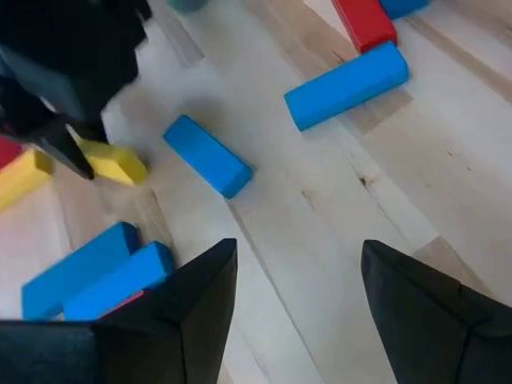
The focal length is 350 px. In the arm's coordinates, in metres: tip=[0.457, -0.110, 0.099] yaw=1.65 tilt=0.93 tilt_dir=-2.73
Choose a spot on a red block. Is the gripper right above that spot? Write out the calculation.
Red block: at (368, 25)
Going straight down, the gripper lands at: (357, 306)
Gap right in the picture ≈ 0.035 m
Gap up in the picture ≈ 0.169 m
Picture right, in the arm's axes = (cos(yaw), sin(yaw)) = (cos(1.65), sin(1.65)) = (-0.079, 0.997)
Picture up, in the arm's axes = (-sin(yaw), cos(yaw)) = (-0.997, -0.079)
Move = gap right · picture right + gap up · picture up = 0.035 · (-0.079, 0.997) + 0.169 · (-0.997, -0.079) = (-0.171, 0.022) m
New position = tip + move = (0.457, -0.110) + (-0.171, 0.022) = (0.286, -0.088) m
Distance to move = √((-0.171)² + 0.022²) = 0.172 m
Lined up (within 0.02 m)? 0.172 ≥ 0.02, so no
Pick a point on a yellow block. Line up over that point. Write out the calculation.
Yellow block: at (25, 174)
Going straight down, the gripper lands at: (357, 306)
Gap right in the picture ≈ -0.257 m
Gap up in the picture ≈ 0.123 m
Picture right, in the arm's axes = (cos(yaw), sin(yaw)) = (cos(1.65), sin(1.65)) = (-0.079, 0.997)
Picture up, in the arm's axes = (-sin(yaw), cos(yaw)) = (-0.997, -0.079)
Move = gap right · picture right + gap up · picture up = -0.257 · (-0.079, 0.997) + 0.123 · (-0.997, -0.079) = (-0.102, -0.266) m
New position = tip + move = (0.457, -0.110) + (-0.102, -0.266) = (0.355, -0.376) m
Distance to move = √((-0.102)² + (-0.266)²) = 0.285 m
Lined up to begin with (within 0.02 m)? 0.285 ≥ 0.02, so no
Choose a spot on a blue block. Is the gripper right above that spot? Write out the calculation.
Blue block: at (376, 73)
Going straight down, the gripper lands at: (357, 306)
Gap right in the picture ≈ 0.033 m
Gap up in the picture ≈ 0.129 m
Picture right, in the arm's axes = (cos(yaw), sin(yaw)) = (cos(1.65), sin(1.65)) = (-0.079, 0.997)
Picture up, in the arm's axes = (-sin(yaw), cos(yaw)) = (-0.997, -0.079)
Move = gap right · picture right + gap up · picture up = 0.033 · (-0.079, 0.997) + 0.129 · (-0.997, -0.079) = (-0.131, 0.023) m
New position = tip + move = (0.457, -0.110) + (-0.131, 0.023) = (0.326, -0.087) m
Distance to move = √((-0.131)² + 0.023²) = 0.133 m
Lined up (within 0.02 m)? 0.133 ≥ 0.02, so no
